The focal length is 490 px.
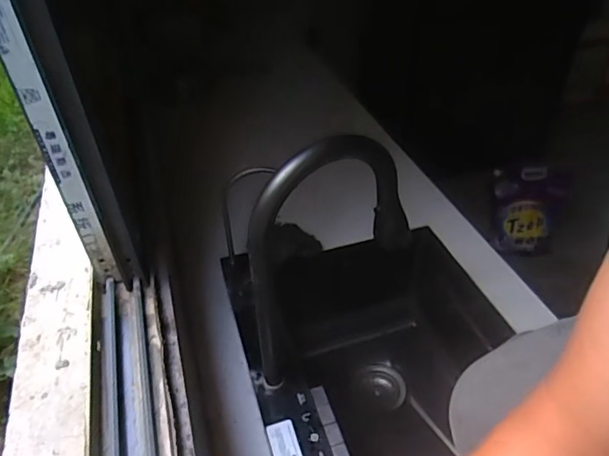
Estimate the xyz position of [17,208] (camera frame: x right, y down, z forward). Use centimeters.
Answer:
(-143.5, -9.7, 247.3)

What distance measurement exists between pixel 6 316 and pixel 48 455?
65.50 inches

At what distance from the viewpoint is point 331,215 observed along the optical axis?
1.03 meters

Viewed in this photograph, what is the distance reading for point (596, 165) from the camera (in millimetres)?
1933

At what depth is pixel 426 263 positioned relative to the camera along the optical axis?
100.6cm

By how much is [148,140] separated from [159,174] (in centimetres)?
8.7

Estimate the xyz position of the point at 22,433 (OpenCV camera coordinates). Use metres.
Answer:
(-0.294, 0.214, 0.515)

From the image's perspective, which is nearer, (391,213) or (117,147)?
(391,213)

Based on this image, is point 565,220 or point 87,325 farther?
point 565,220

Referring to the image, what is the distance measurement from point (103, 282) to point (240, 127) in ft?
2.60

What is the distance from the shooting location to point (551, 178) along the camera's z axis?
2.00 m

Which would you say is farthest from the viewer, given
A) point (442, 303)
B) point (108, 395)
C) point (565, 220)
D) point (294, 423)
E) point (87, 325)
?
point (565, 220)

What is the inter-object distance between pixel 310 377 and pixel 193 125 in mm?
699

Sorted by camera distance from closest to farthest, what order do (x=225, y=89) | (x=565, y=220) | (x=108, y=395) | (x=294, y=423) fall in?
1. (x=108, y=395)
2. (x=294, y=423)
3. (x=225, y=89)
4. (x=565, y=220)

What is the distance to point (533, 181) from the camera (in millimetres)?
2014

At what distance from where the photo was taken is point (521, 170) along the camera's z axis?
2047 millimetres

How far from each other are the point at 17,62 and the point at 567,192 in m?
2.07

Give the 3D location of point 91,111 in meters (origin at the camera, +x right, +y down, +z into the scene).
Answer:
(-0.473, -0.260, 1.093)

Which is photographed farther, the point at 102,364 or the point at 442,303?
the point at 442,303

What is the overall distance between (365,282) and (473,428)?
1.791 ft

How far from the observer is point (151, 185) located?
3.972ft

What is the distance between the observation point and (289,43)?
2.08 meters

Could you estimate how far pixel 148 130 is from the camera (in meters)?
1.19
